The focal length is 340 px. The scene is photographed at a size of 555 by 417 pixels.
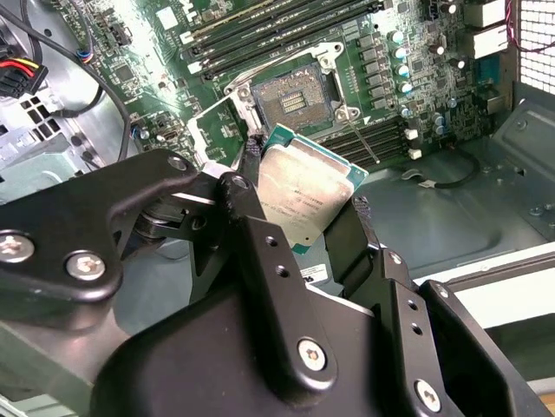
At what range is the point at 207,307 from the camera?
70 mm

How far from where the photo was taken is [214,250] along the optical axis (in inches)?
4.26

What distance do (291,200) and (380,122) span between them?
0.625 feet

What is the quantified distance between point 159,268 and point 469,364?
296 mm

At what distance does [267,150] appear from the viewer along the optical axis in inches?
5.37

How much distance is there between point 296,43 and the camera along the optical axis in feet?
0.879

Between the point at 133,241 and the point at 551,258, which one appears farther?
the point at 551,258

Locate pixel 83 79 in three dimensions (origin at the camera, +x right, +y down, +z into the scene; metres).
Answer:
(-0.167, -0.110, 0.295)

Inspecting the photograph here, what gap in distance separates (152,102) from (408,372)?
11.33 inches

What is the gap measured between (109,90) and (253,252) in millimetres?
262

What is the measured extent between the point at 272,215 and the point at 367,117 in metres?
0.188

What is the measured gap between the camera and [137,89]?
28.7cm

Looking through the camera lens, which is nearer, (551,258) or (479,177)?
(551,258)

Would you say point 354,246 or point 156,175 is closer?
point 156,175

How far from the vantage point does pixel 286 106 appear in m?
0.294

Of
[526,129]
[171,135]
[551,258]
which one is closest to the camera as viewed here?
[551,258]

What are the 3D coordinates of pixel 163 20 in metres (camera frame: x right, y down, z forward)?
(-0.086, -0.142, 0.259)

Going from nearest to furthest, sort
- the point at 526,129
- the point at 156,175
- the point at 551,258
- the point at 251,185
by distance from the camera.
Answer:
1. the point at 156,175
2. the point at 251,185
3. the point at 551,258
4. the point at 526,129

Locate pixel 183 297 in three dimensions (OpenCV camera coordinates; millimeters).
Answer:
(-77, 75, 284)

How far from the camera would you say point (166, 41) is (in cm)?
26.8

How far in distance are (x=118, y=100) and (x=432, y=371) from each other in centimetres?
29.5

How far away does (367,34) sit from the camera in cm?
26.5

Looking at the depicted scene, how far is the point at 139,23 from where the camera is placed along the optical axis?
0.261 metres
